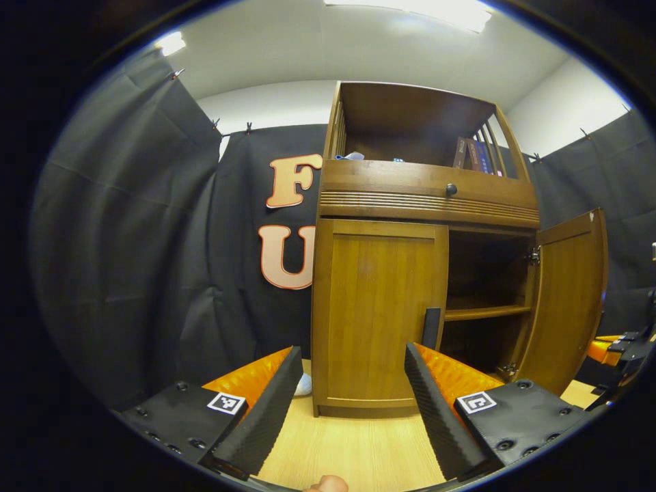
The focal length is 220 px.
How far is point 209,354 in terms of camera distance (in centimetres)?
79.3

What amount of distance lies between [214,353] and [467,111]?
155.9 cm

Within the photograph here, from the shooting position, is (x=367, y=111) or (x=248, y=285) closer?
(x=367, y=111)

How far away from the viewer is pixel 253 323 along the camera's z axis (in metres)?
0.976

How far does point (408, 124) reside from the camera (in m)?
0.711

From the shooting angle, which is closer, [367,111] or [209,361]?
[367,111]

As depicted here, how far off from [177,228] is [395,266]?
2.817 ft

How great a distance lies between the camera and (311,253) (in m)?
0.957

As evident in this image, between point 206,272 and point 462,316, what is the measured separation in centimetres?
99.0

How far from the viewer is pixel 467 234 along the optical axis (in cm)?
44.3

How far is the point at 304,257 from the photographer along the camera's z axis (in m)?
0.962

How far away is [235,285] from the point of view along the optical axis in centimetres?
96.9

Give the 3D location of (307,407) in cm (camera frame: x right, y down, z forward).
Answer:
(-8.8, 59.0, 52.3)

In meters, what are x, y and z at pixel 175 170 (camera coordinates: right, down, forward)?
(-0.662, -0.363, 0.719)

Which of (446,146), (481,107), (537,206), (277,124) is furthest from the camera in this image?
(277,124)

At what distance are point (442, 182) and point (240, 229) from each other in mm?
897

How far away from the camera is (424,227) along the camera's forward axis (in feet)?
1.379
